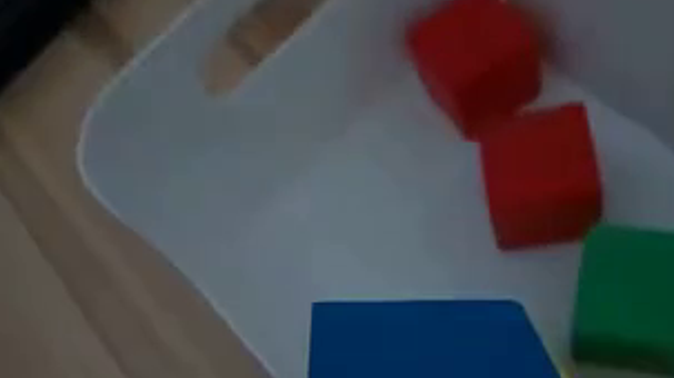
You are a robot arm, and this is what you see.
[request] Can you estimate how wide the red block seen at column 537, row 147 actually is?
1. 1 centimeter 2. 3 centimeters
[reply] 2
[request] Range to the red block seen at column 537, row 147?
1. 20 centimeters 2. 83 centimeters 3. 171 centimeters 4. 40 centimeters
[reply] 1
